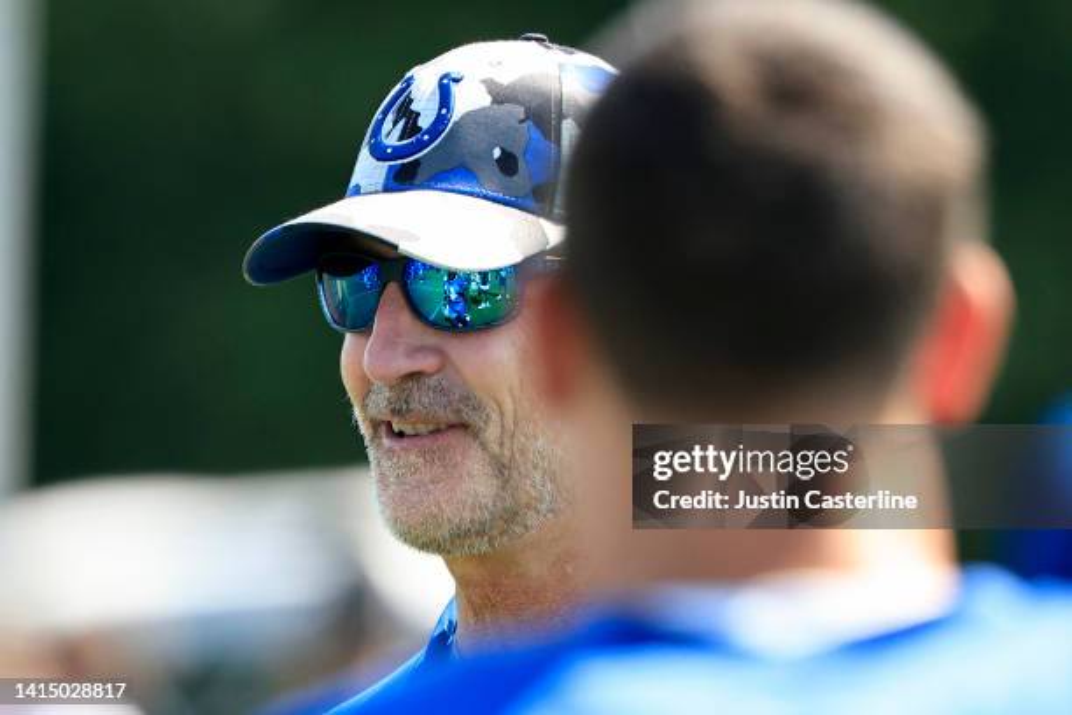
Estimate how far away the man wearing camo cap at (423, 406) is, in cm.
655.9
